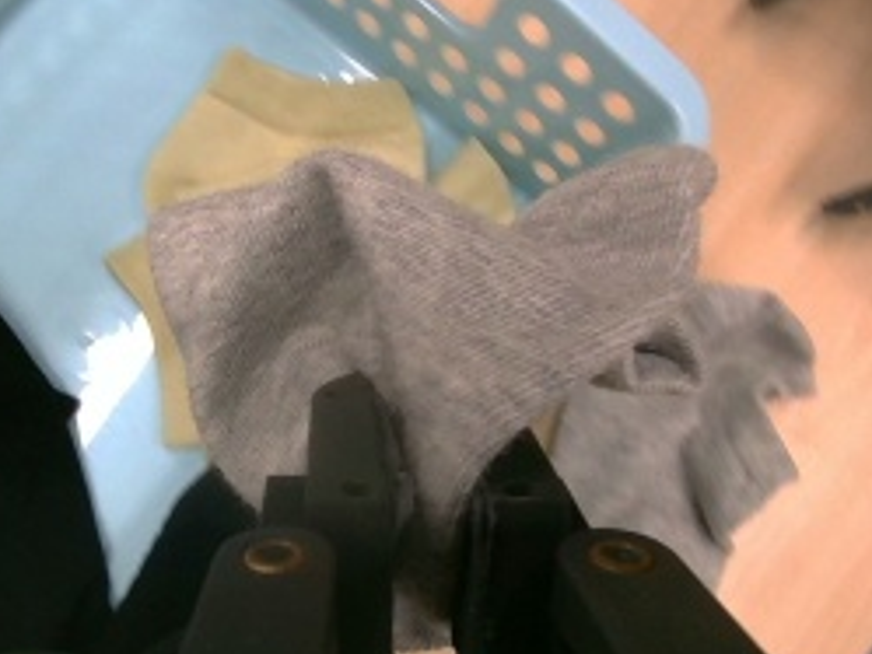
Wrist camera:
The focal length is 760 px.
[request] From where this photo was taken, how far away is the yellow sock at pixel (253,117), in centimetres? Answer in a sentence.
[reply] The estimated depth of the yellow sock at pixel (253,117) from the camera is 25.4cm.
